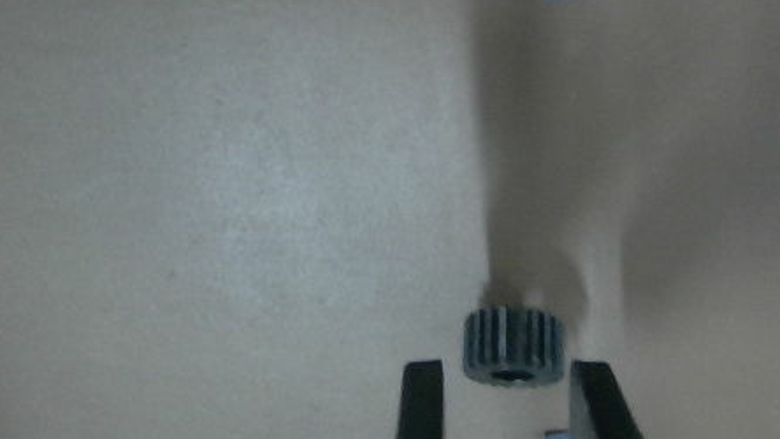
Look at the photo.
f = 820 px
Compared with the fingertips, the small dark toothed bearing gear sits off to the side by 0.002 meters right.
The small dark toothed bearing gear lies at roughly 0.163 meters from the camera.
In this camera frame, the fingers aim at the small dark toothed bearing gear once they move up.
